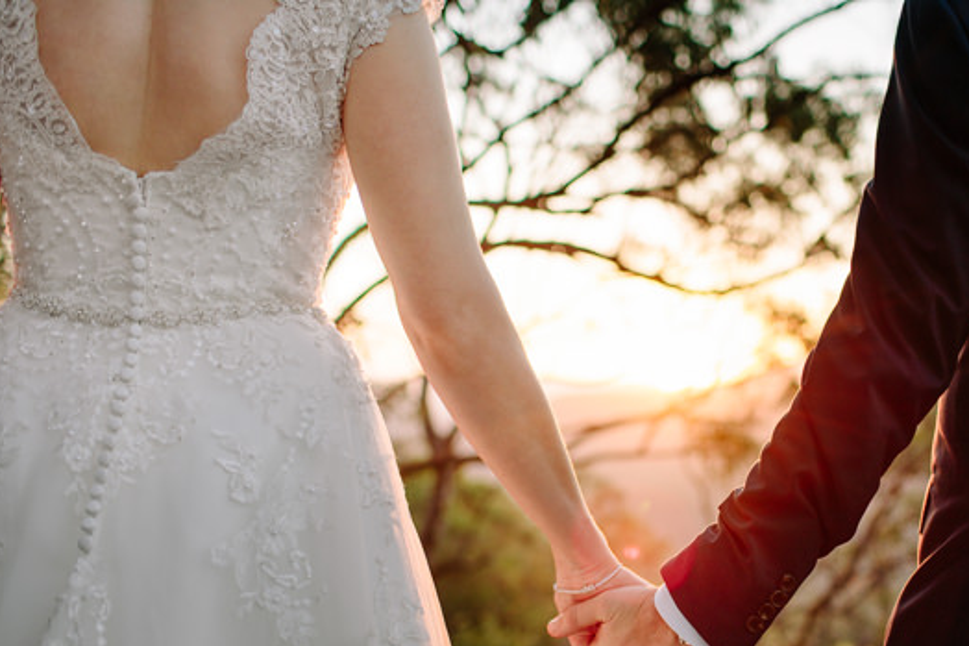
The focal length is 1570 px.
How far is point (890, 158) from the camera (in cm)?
125.9
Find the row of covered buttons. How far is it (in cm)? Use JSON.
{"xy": [115, 402], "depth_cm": 128.0}
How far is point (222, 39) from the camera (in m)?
1.294
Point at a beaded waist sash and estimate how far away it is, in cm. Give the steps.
Position in the image: (154, 310)
Endpoints: (10, 298), (324, 317)
Size in pixels = √((324 − 10)² + (317 − 298)²) = 315 px
Real size ≈ 26.4 cm
Depth = focal length × real size ÷ size in pixels = 1570 × 26.4 ÷ 315 = 131.6 cm
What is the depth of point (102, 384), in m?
1.289
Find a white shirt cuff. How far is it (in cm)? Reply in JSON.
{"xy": [688, 630], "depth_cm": 135.5}
